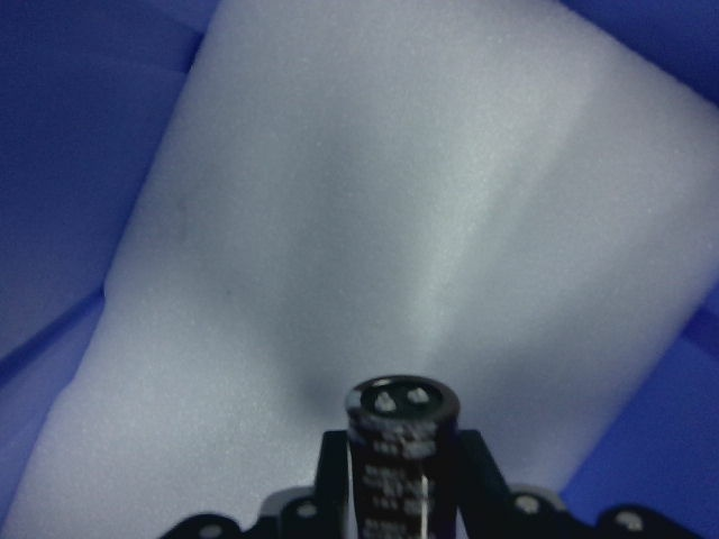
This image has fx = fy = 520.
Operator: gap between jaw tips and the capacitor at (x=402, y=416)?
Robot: 0.032m
